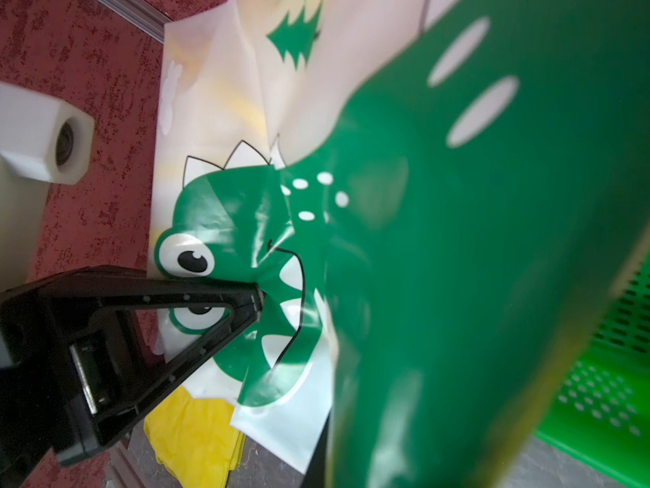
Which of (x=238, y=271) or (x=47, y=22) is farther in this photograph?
(x=47, y=22)

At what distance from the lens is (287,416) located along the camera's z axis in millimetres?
169

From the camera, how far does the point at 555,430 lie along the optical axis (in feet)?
0.449

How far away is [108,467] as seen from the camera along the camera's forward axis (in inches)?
26.20

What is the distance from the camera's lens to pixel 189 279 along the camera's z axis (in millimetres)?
168

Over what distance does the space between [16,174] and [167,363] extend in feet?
0.310

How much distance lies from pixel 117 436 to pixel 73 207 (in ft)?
1.921

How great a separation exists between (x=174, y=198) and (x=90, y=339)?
6.5cm

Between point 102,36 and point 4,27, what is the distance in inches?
4.63

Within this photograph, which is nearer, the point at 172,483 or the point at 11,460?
the point at 11,460

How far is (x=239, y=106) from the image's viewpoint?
15.3cm

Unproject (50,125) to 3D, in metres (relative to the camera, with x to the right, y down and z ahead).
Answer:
(-0.110, -0.045, 0.141)

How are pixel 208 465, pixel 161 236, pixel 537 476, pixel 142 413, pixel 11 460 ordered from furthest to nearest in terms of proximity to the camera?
pixel 208 465 > pixel 537 476 > pixel 161 236 > pixel 142 413 > pixel 11 460

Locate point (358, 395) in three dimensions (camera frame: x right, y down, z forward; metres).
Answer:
(0.008, 0.033, 0.073)

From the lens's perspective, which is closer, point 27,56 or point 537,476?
point 537,476

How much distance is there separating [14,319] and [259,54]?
127 millimetres

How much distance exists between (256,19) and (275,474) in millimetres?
424

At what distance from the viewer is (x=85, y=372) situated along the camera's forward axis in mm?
134

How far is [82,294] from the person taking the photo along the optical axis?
0.135m

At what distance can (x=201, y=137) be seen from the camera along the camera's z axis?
0.160m

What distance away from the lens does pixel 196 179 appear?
0.161 metres

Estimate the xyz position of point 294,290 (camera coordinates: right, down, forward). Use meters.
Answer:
(-0.014, 0.022, 0.163)

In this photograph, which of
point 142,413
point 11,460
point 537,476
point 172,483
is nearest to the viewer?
point 11,460
